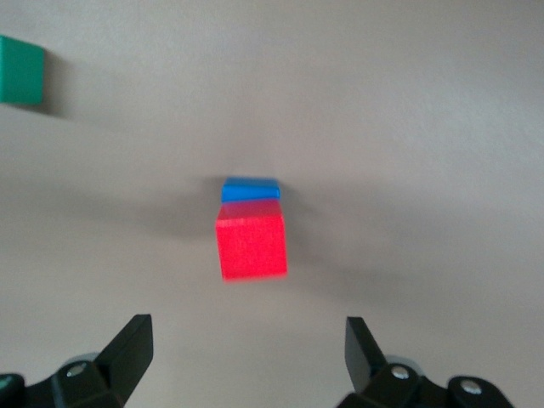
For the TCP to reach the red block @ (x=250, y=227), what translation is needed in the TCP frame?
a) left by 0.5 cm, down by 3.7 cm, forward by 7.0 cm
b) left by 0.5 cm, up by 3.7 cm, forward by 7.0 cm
b)
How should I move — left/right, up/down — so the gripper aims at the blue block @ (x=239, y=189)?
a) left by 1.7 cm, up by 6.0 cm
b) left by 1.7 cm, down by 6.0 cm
a)
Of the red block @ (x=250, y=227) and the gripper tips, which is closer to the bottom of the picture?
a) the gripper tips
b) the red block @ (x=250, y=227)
a)
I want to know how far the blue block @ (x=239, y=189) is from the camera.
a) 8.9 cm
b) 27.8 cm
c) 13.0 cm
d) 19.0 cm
b)
